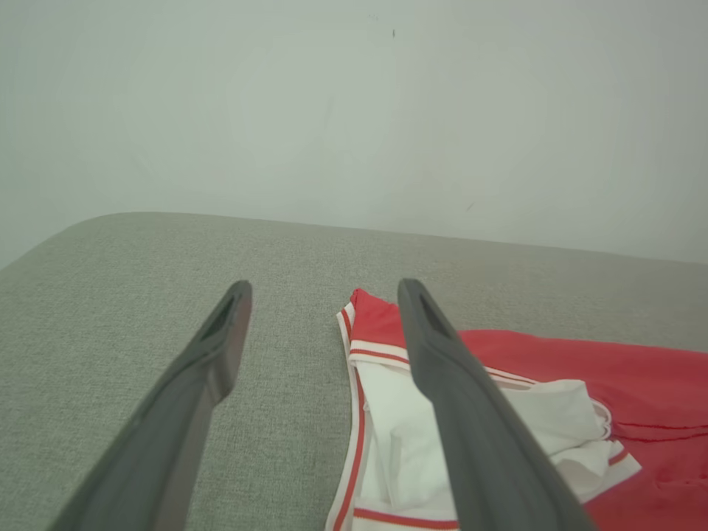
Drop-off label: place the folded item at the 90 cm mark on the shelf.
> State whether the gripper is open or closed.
The gripper is open.
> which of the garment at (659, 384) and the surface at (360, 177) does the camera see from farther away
surface at (360, 177)
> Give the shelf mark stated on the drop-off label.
The label gives the 90 cm mark.
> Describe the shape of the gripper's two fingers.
The fingers are long and narrow, angling inward and tapering to rounded tips.
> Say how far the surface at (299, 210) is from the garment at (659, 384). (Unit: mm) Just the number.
514
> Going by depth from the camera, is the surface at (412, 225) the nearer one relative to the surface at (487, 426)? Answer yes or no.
No
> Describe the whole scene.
A red and white garment with striped trim lies on a plain grey surface, with a pale wall behind it. Two dark grey gripper fingers reach into the view from the bottom, one of them in front of the garment.
